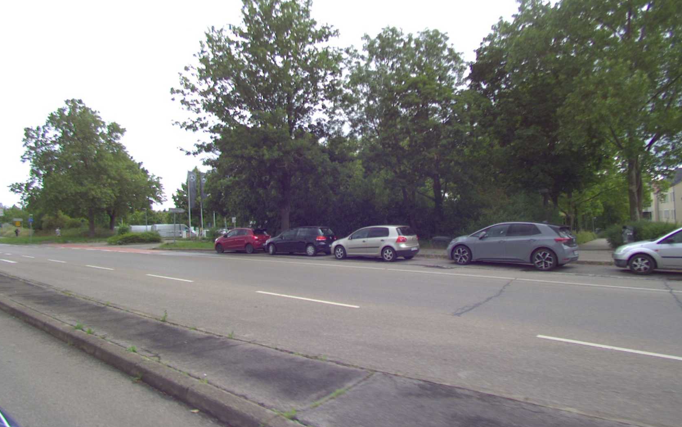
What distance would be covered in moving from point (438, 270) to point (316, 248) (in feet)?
23.7

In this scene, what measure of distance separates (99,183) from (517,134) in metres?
44.3

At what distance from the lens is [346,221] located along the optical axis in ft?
101

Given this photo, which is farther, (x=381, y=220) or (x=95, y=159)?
(x=95, y=159)

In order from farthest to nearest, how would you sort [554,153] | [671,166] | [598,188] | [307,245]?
[598,188], [671,166], [554,153], [307,245]

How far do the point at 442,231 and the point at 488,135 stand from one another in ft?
33.3

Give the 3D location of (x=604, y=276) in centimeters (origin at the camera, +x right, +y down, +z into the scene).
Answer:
(751, 174, 1179)

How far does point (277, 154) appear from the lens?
21407 mm

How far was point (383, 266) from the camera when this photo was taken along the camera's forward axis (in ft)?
52.3

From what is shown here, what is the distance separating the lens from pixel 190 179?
48.8 m

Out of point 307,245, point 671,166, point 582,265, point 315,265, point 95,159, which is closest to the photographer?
point 582,265

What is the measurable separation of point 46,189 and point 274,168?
37757mm

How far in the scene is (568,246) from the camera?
13076mm

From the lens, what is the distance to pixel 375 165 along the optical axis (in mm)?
26849

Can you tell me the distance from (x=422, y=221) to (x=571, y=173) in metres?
10.6

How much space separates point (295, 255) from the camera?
20.7 m

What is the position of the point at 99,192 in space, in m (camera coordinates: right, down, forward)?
(-27.82, -2.39, 46.30)

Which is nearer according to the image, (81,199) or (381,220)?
(381,220)

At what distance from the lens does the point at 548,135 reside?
93.9ft

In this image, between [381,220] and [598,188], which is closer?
[381,220]

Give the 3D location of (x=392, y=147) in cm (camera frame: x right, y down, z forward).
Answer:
(330, -407, 2639)

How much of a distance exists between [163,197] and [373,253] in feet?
143

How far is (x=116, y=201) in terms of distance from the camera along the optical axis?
50.5 meters
